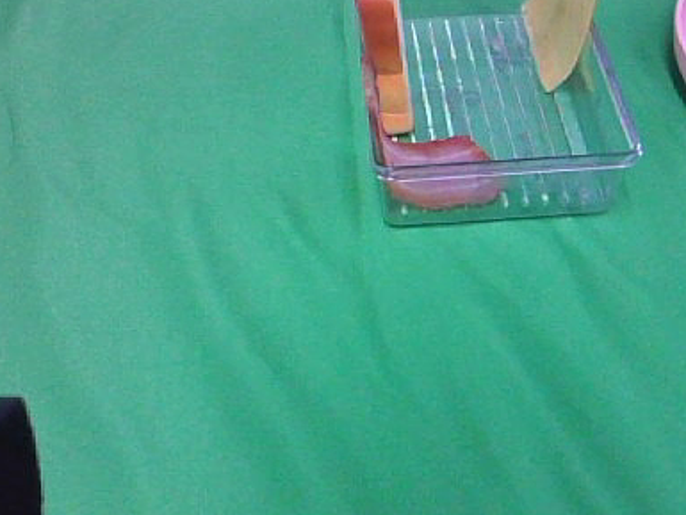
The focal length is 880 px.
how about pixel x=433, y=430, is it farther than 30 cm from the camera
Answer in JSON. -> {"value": true}
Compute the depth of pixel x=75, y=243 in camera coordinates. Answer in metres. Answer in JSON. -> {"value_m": 0.459}
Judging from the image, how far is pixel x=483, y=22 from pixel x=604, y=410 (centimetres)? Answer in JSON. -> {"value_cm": 27.8}
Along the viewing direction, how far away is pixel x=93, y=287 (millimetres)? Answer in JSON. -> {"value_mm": 441}
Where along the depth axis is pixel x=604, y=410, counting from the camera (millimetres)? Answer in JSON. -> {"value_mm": 391}
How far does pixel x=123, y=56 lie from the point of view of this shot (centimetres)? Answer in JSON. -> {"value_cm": 54.7}
